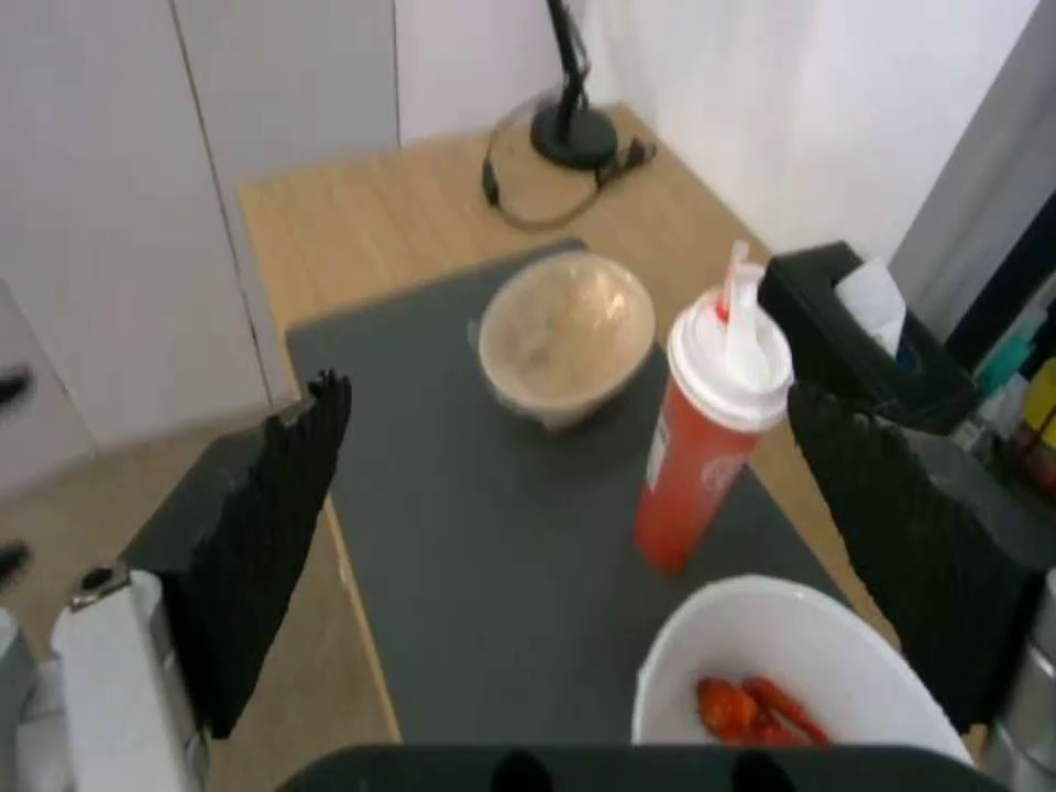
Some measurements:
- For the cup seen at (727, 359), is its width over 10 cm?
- no
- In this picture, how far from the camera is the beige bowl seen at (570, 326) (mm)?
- 608 mm
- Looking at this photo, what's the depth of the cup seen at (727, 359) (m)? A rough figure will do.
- 0.36 m
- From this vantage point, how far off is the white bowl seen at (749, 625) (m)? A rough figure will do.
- 0.40 m
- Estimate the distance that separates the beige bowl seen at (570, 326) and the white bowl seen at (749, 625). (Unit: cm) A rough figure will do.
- 30 cm
